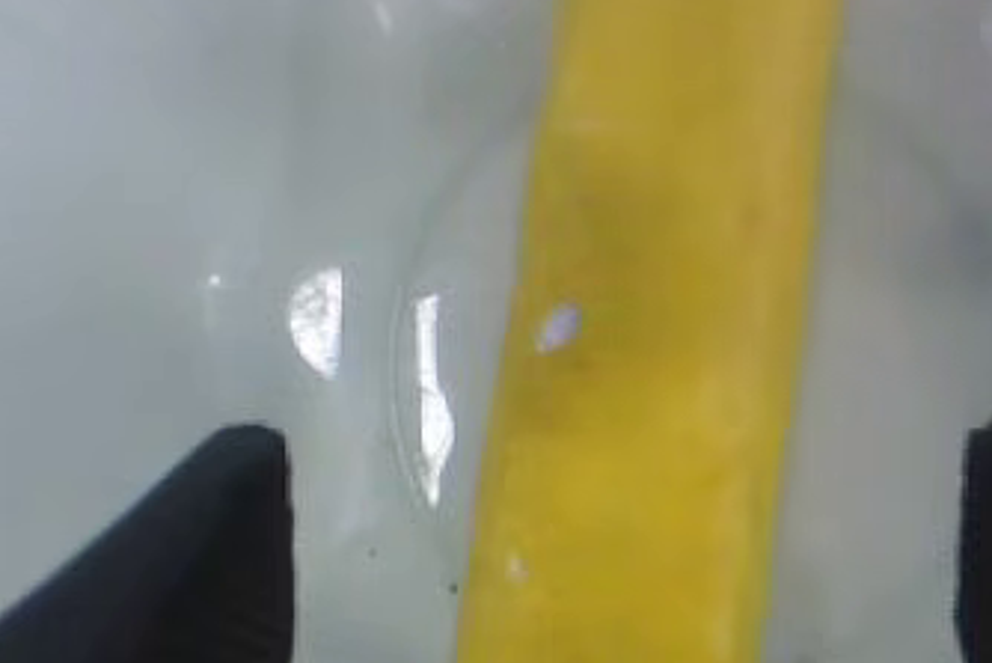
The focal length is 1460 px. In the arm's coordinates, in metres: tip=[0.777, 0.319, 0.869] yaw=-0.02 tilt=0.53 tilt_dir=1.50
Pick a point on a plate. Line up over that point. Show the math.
Plate: pixel (99, 72)
Going straight down, the gripper lands at: (610, 488)
Offset right in the picture: about -0.066 m
Offset up in the picture: about 0.051 m
Picture right, in the arm's axes = (cos(yaw), sin(yaw)) = (cos(-0.02), sin(-0.02)) = (1.000, -0.020)
Picture up, in the arm's axes = (-sin(yaw), cos(yaw)) = (0.020, 1.000)
Move = offset right * picture right + offset up * picture up = -0.066 * (1.000, -0.020) + 0.051 * (0.020, 1.000) = (-0.065, 0.052) m
Goal = tip + move = (0.777, 0.319) + (-0.065, 0.052) = (0.712, 0.371) m
Length of the move = sqrt((-0.065)^2 + 0.052^2) = 0.083 m
Already lined up (within 0.02 m)? 0.083 >= 0.02, so no
